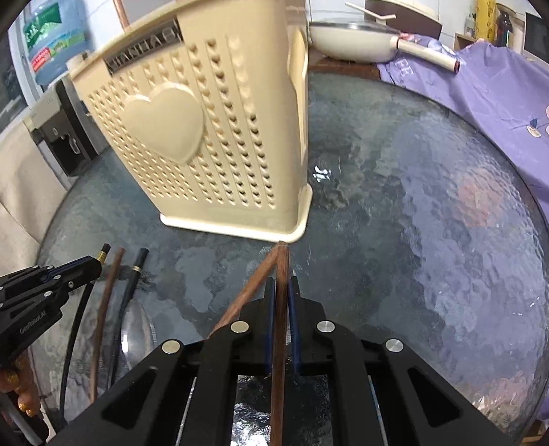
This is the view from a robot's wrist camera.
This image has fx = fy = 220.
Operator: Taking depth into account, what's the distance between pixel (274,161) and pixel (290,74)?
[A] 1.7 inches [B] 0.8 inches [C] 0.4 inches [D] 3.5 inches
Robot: [A]
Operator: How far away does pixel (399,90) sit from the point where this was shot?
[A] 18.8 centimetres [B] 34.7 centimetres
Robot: [B]
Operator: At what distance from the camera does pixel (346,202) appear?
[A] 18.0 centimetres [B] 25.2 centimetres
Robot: [A]
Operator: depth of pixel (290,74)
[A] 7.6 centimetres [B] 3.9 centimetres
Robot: [A]
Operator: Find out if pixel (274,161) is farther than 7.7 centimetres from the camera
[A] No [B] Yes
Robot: [B]
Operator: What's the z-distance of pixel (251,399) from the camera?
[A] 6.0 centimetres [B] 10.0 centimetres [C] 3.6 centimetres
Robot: [B]
